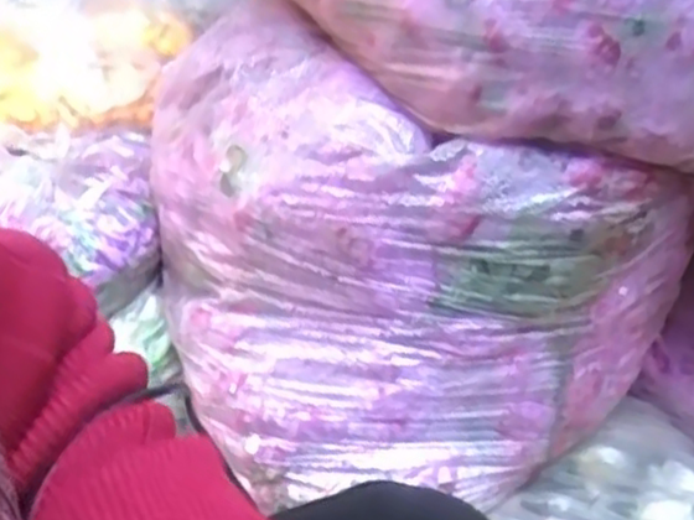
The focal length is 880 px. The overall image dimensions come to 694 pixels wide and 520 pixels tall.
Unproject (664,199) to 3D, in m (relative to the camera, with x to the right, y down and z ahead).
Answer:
(0.221, -0.042, 0.611)

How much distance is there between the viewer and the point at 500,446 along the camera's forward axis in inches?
27.39

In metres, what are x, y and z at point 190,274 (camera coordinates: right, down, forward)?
(-0.133, 0.012, 0.740)

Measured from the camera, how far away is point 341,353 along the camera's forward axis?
0.662m

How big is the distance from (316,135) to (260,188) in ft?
0.195

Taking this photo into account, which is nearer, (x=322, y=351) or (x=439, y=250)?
(x=439, y=250)

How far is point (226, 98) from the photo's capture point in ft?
2.177

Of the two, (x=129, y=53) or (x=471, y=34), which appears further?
(x=129, y=53)

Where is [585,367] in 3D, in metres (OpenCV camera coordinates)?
(0.184, 0.083, 0.680)

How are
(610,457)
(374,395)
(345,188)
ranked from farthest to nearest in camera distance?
(610,457) → (374,395) → (345,188)

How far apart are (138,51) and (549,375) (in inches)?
20.80

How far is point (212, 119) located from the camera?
2.216 feet

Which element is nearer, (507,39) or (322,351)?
(507,39)

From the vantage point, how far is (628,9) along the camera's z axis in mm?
508

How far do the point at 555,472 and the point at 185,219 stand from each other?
1.236ft

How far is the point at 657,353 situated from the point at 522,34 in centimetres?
40.7

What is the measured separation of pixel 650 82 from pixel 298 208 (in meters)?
0.245

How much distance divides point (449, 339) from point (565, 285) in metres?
0.091

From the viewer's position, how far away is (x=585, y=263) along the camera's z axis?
60.8 centimetres

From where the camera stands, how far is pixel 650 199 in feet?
1.970

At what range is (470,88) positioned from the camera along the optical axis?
1.800ft

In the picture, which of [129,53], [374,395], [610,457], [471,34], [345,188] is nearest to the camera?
[471,34]

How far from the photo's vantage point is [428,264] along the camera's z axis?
608 millimetres
